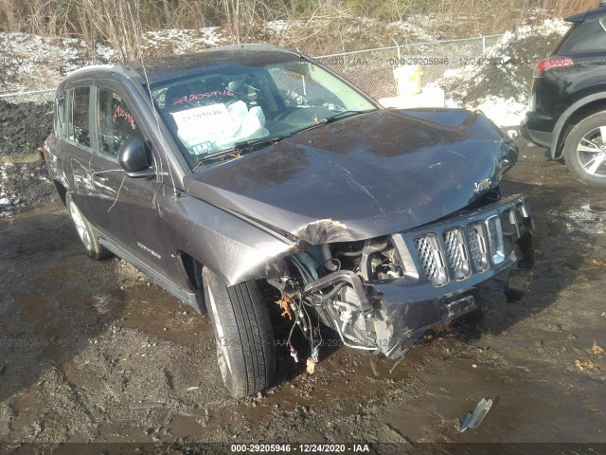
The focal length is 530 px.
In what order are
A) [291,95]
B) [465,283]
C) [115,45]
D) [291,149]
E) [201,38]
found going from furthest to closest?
[201,38] → [115,45] → [291,95] → [291,149] → [465,283]

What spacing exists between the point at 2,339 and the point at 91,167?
163 centimetres

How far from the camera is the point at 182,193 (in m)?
3.24

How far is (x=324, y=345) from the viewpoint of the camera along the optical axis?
3.69 metres

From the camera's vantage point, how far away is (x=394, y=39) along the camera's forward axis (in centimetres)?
1656

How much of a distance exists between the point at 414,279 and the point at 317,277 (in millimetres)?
526

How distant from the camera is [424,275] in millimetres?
2666

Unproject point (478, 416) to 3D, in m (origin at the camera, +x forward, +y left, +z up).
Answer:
(2.86, -0.95, -1.03)

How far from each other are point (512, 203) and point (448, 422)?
52.4 inches

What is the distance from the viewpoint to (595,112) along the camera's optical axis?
6027 millimetres

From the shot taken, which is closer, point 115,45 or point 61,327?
point 61,327

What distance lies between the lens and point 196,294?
136 inches

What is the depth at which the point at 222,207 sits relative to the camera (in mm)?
2967

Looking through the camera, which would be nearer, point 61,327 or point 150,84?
point 150,84

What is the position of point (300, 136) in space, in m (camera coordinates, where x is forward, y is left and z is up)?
(3.58, 0.02, 0.62)

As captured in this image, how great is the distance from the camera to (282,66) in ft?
14.2

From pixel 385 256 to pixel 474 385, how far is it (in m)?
1.01

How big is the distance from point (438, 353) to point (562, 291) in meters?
1.23

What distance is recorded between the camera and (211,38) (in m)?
16.2

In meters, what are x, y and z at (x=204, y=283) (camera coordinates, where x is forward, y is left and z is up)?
(3.20, 0.60, -0.34)

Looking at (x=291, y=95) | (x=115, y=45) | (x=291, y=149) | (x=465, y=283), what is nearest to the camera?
(x=465, y=283)

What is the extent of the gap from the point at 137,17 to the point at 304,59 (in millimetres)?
7428

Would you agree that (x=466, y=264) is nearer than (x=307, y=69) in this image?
Yes
